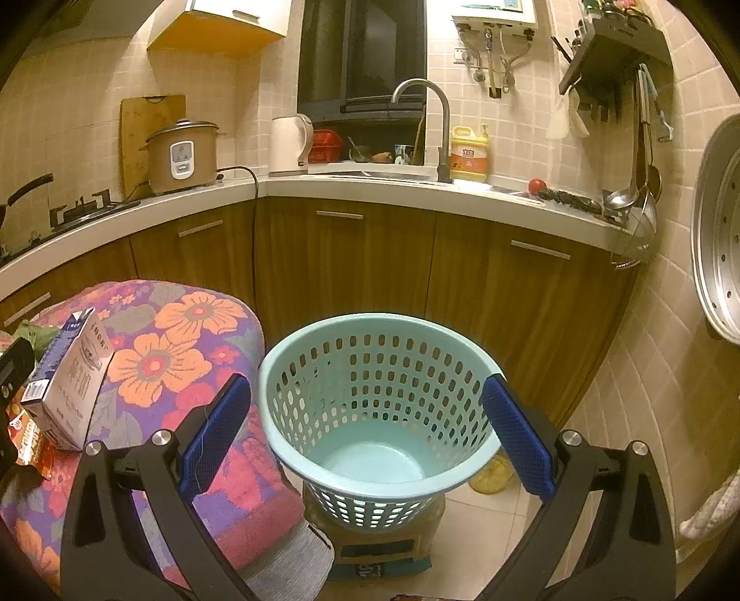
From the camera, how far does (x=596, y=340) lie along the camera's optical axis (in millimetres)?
532

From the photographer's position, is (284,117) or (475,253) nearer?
(475,253)

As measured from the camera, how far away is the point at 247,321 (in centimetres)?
29.7

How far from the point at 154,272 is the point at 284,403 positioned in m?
0.495

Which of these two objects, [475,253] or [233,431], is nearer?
[233,431]

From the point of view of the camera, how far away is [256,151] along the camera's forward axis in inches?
44.54

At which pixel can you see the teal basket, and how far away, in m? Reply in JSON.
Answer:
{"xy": [379, 490], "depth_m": 0.171}

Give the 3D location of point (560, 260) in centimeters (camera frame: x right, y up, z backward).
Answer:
(41.4, 8.9, -51.5)

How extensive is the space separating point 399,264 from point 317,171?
647 mm

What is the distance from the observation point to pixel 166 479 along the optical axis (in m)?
0.046

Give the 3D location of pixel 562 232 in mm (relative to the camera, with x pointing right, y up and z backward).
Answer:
(399, 141, -481)

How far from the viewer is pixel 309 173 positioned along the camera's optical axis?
100.7cm

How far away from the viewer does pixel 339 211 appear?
0.712 metres

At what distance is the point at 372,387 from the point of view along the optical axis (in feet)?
1.425

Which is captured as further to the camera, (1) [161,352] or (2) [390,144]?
(2) [390,144]

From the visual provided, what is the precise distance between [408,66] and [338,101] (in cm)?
39.0

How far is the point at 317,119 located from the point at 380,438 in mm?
1441

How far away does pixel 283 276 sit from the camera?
89.7 centimetres
